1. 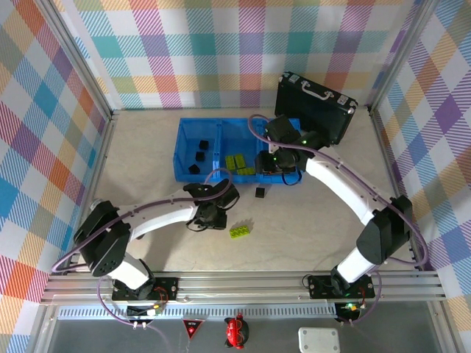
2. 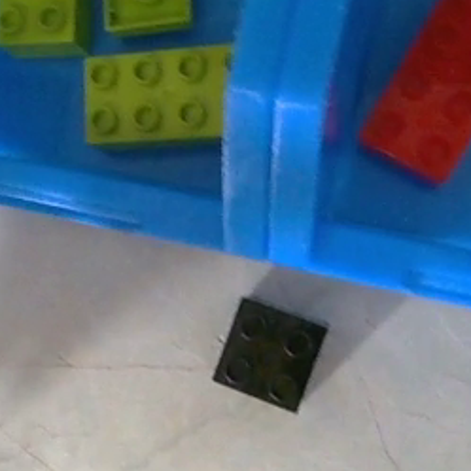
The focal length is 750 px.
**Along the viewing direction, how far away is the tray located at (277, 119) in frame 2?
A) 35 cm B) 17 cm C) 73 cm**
B

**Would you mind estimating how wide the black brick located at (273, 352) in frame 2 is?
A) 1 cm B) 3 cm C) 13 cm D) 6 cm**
B

